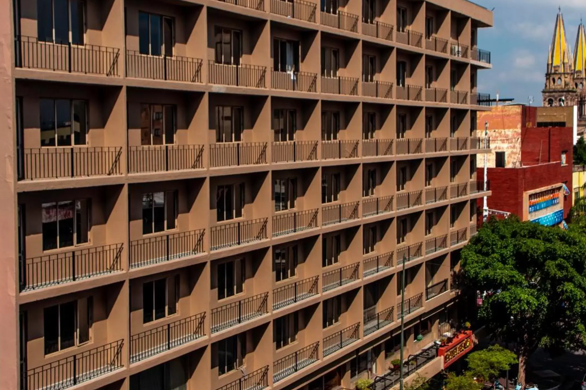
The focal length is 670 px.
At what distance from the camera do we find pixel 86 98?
18577mm

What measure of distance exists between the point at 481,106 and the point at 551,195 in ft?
74.9

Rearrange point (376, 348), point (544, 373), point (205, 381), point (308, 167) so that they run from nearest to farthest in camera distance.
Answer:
point (205, 381), point (308, 167), point (376, 348), point (544, 373)

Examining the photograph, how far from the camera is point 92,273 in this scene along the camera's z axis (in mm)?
18653

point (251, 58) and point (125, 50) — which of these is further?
point (251, 58)

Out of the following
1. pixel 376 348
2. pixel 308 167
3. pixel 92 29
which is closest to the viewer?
pixel 92 29

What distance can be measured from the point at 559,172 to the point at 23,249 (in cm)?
5582

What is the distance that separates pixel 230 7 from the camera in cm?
2207

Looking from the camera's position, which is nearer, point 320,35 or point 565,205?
point 320,35

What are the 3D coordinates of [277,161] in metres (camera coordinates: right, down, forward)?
(-0.59, -1.27, 25.45)

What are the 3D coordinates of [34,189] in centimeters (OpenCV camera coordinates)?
(-643, -15, 1660)

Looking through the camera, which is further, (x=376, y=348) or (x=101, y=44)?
(x=376, y=348)

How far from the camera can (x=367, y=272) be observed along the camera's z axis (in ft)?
105

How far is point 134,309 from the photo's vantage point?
2049 centimetres

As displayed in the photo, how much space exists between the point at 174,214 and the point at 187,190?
3.08 feet

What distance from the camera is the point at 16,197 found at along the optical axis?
1625 cm

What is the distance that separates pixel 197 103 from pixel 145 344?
769 centimetres

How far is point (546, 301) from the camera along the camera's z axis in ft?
118

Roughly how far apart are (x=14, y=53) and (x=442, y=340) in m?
29.9

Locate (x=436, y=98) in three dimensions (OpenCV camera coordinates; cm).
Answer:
(802, -541, 3725)

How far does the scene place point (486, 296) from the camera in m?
39.4

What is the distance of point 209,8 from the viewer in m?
21.6

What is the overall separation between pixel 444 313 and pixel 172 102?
25.2 m
